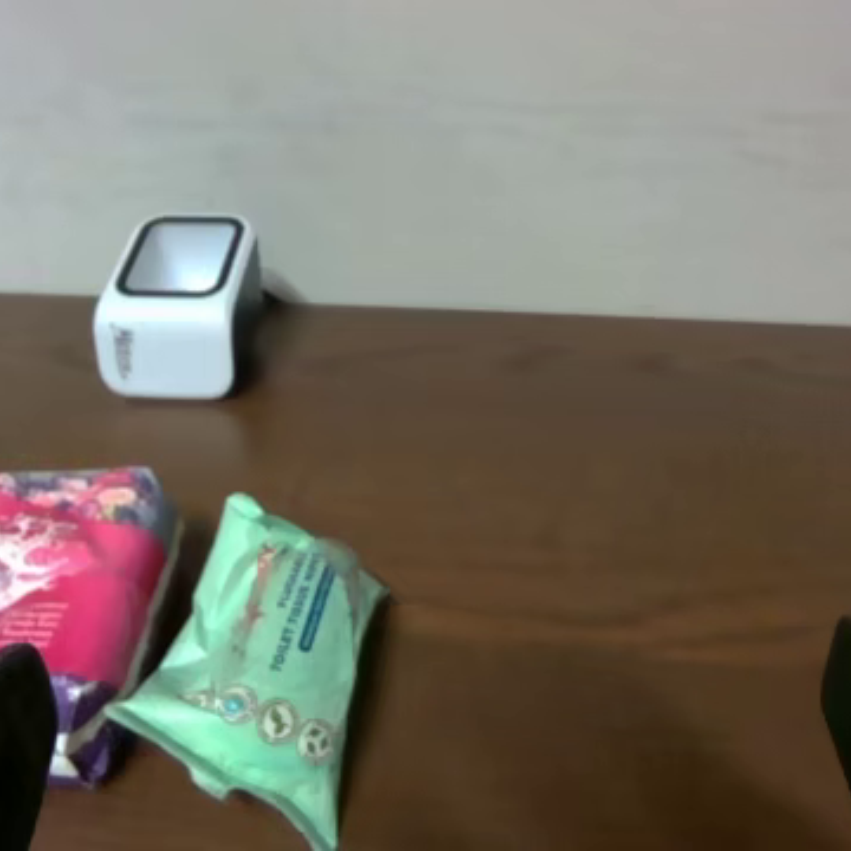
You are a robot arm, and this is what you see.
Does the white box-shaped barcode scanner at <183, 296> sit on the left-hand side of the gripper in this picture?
yes
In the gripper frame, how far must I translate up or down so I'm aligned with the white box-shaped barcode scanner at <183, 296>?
0.052 m down
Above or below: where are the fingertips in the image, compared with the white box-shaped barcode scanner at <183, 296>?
below
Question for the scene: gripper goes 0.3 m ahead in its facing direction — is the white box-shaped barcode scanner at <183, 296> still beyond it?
yes
